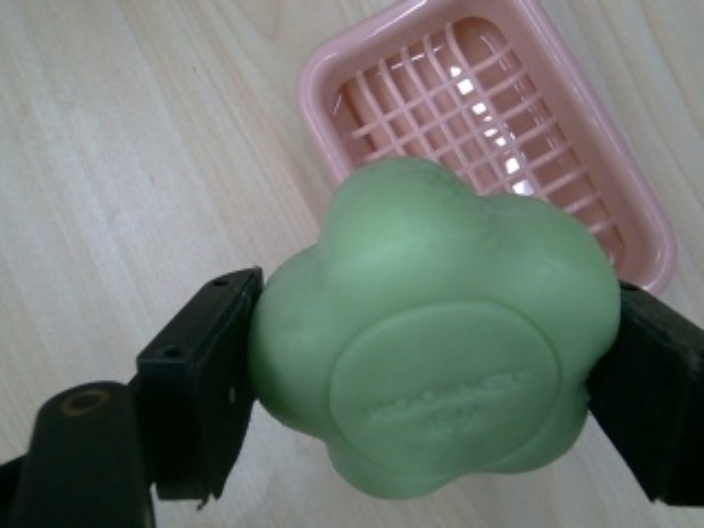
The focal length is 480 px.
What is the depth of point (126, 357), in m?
0.179
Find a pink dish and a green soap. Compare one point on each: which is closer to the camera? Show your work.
Pink dish: pixel (449, 84), depth: about 16.4 cm
Green soap: pixel (436, 322), depth: about 6.9 cm
Comparison: 6.9 < 16.4
Answer: green soap
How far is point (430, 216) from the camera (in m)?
0.068
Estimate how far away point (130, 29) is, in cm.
18.6
